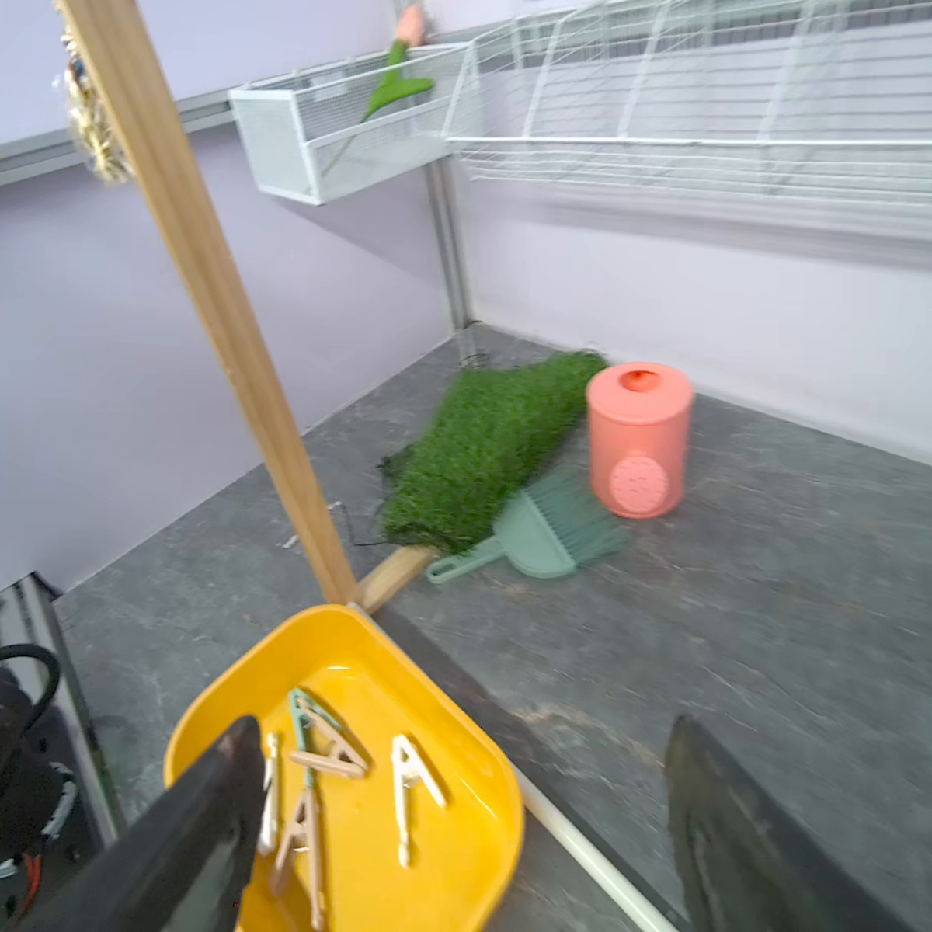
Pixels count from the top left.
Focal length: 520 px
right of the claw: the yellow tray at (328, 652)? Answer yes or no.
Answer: no
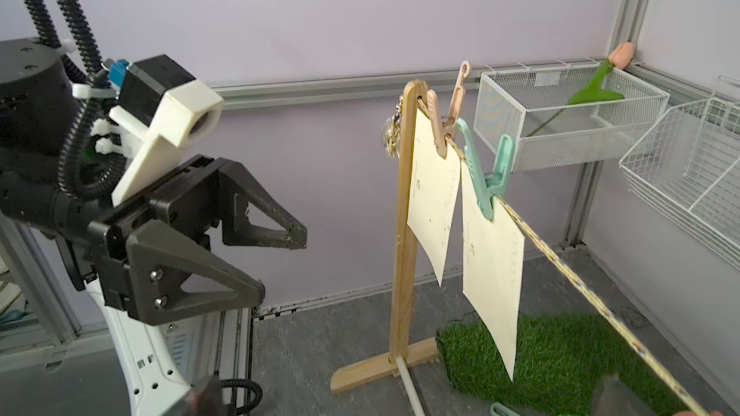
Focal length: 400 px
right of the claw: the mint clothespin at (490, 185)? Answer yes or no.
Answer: yes
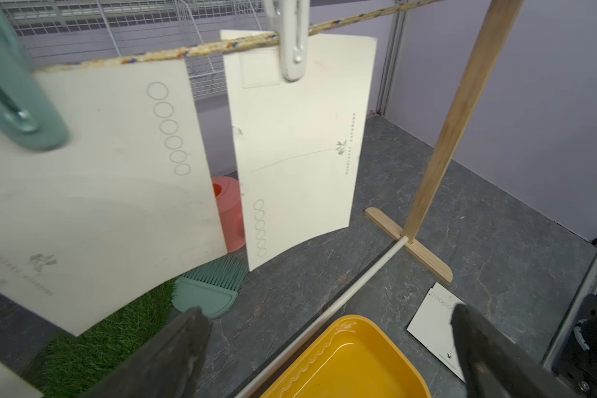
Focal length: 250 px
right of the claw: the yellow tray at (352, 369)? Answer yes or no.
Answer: yes
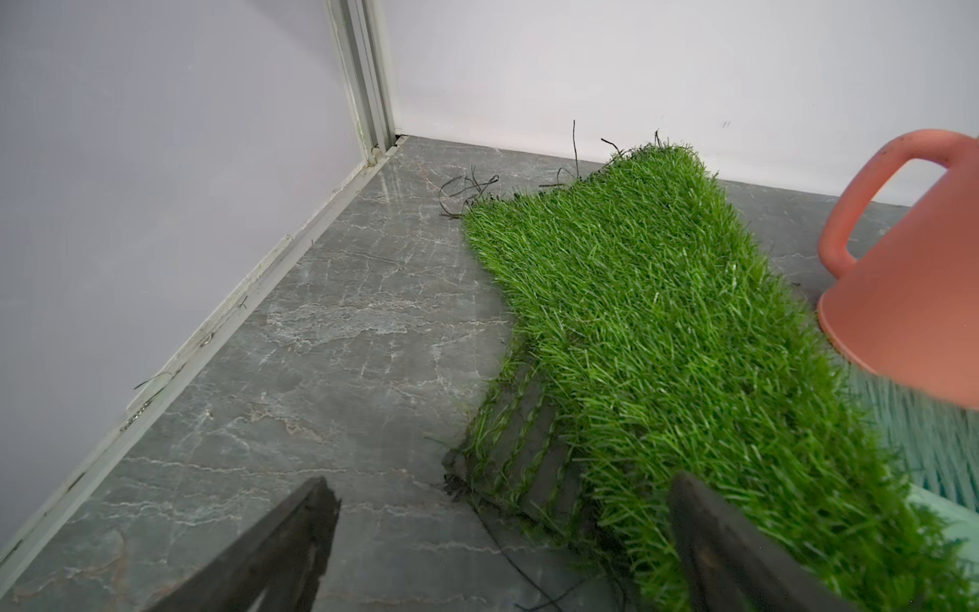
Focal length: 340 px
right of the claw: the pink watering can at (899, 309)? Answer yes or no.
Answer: yes
